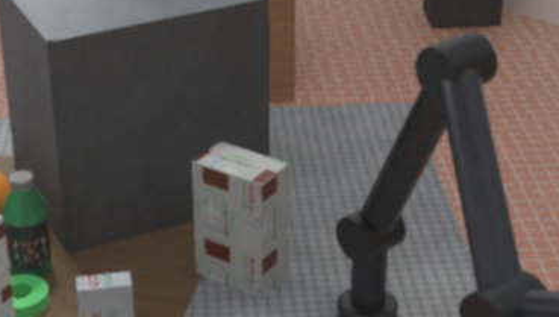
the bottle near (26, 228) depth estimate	1.57 meters.
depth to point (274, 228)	1.56 meters.
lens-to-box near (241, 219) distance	1.54 meters.
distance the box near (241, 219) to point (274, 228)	0.04 meters.
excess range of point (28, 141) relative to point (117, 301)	0.27 meters.
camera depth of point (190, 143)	1.68 meters.
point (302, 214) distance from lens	1.76 meters.
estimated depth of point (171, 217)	1.72 meters.
